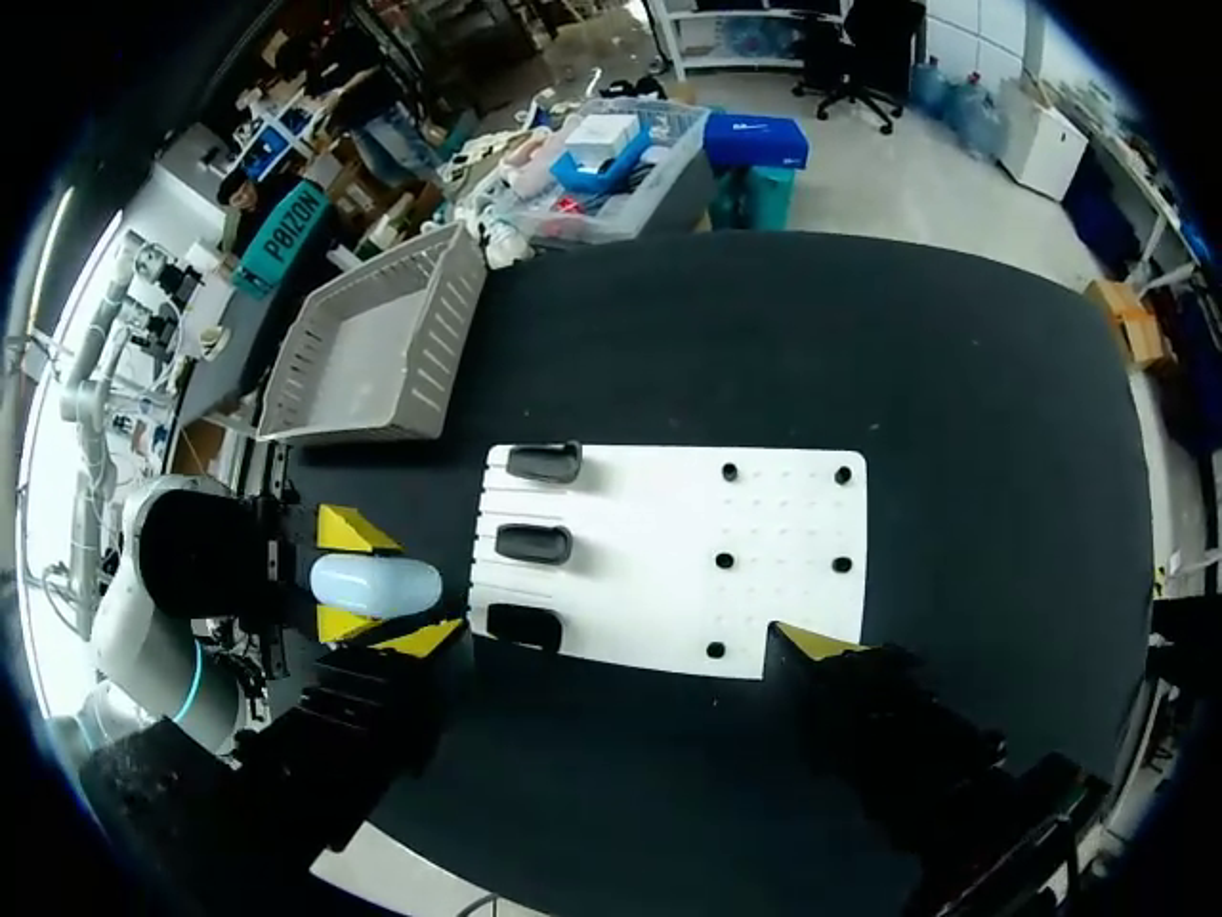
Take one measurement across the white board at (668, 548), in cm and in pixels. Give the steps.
True size ≈ 15.7 cm
Endpoints: (665, 669), (672, 447)
Size in the image = √((672 − 665)² + (669 − 447)²) = 222 px
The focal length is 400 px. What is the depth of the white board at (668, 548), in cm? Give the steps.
Depth = focal length × true size / size in the image = 400 × 15.7 / 222 = 28.3 cm
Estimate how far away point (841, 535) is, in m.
0.241
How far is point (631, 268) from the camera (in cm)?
35.5
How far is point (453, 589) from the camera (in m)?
0.324
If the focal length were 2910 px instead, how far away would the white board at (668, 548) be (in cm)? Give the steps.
Depth = focal length × true size / size in the image = 2910 × 15.7 / 222 = 205.8 cm
